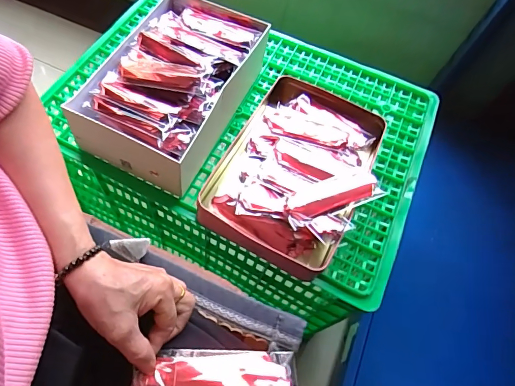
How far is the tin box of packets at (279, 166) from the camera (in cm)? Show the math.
Edge pixels: (350, 101), (246, 249)
True size ≈ 28.6 cm
Size in pixels = sqrt((350 - 246)^2 + (249 - 101)^2) = 181 px
Focal length ≈ 380 px
Distance = focal length * true size / size in pixels = 380 * 28.6 / 181 = 60.0 cm
